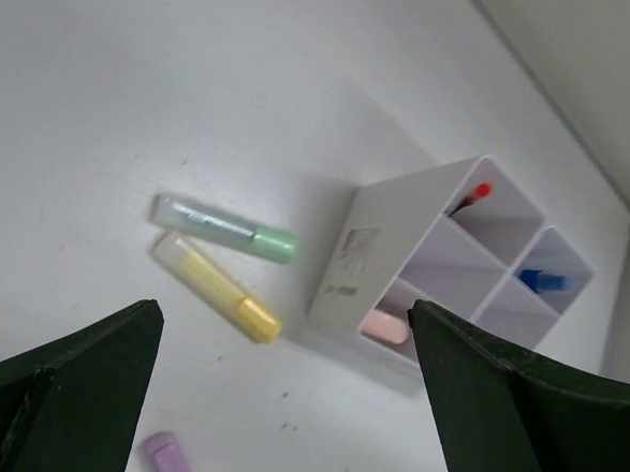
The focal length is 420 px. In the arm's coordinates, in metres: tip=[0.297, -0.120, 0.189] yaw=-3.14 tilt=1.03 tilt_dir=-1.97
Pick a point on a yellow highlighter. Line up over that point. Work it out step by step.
Yellow highlighter: at (184, 260)
Spot straight below the gripper: (157, 291)
Error right in the picture ≈ 0.016 m
Error up in the picture ≈ 0.022 m
Picture right, in the arm's axes = (cos(yaw), sin(yaw)) = (cos(-3.14), sin(-3.14)) = (-1.000, -0.002)
Picture up, in the arm's axes = (-sin(yaw), cos(yaw)) = (0.002, -1.000)
Move = error right × picture right + error up × picture up = 0.016 × (-1.000, -0.002) + 0.022 × (0.002, -1.000) = (-0.016, -0.022) m
Target = tip + move = (0.297, -0.120) + (-0.016, -0.022) = (0.281, -0.142) m
Length of the move = √((-0.016)² + (-0.022)²) = 0.027 m
Lined up before moving (within 0.02 m)? 0.027 ≥ 0.02, so no
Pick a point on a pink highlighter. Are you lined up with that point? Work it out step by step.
Pink highlighter: at (162, 447)
Spot straight below the gripper: (157, 291)
Error right in the picture ≈ 0.003 m
Error up in the picture ≈ -0.111 m
Picture right, in the arm's axes = (cos(yaw), sin(yaw)) = (cos(-3.14), sin(-3.14)) = (-1.000, -0.002)
Picture up, in the arm's axes = (-sin(yaw), cos(yaw)) = (0.002, -1.000)
Move = error right × picture right + error up × picture up = 0.003 × (-1.000, -0.002) + (-0.111) × (0.002, -1.000) = (-0.003, 0.111) m
Target = tip + move = (0.297, -0.120) + (-0.003, 0.111) = (0.294, -0.009) m
Length of the move = √((-0.003)² + 0.111²) = 0.111 m
Lined up (within 0.02 m)? 0.111 ≥ 0.02, so no
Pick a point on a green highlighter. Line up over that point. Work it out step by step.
Green highlighter: at (184, 215)
Spot straight below the gripper: (157, 291)
Error right in the picture ≈ 0.015 m
Error up in the picture ≈ 0.054 m
Picture right, in the arm's axes = (cos(yaw), sin(yaw)) = (cos(-3.14), sin(-3.14)) = (-1.000, -0.002)
Picture up, in the arm's axes = (-sin(yaw), cos(yaw)) = (0.002, -1.000)
Move = error right × picture right + error up × picture up = 0.015 × (-1.000, -0.002) + 0.054 × (0.002, -1.000) = (-0.015, -0.054) m
Target = tip + move = (0.297, -0.120) + (-0.015, -0.054) = (0.282, -0.174) m
Length of the move = √((-0.015)² + (-0.054)²) = 0.056 m
Lined up before moving (within 0.02 m)? 0.056 ≥ 0.02, so no
